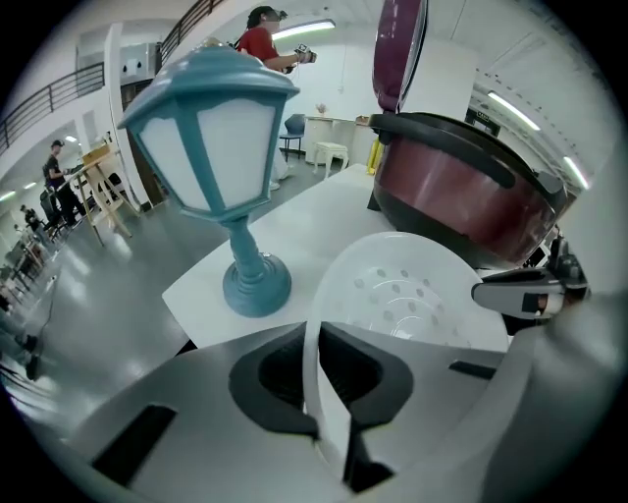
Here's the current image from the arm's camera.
**Question:** How far off is pixel (242, 239) from whoever took this picture?
**Answer:** around 107 mm

**Question:** How far off is pixel (326, 141) from whoever took this picture?
**Answer:** around 2107 mm

**Question:** How far off is pixel (281, 178) from whoever took this picture?
**Answer:** around 1761 mm

**Question:** How far off is pixel (310, 174) from whoever took this picture?
**Answer:** around 1984 mm

**Question:** How far off is pixel (377, 231) from whoever took this picture?
**Answer:** around 258 mm

**Question:** How far off is pixel (191, 223) from whoever took this picture?
**Answer:** around 1029 mm

**Question:** Please report the distance between the lens and pixel (392, 140).
**Answer:** around 171 mm

**Question:** Next, the distance between pixel (392, 140) and pixel (310, 174).
**Answer:** around 2044 mm

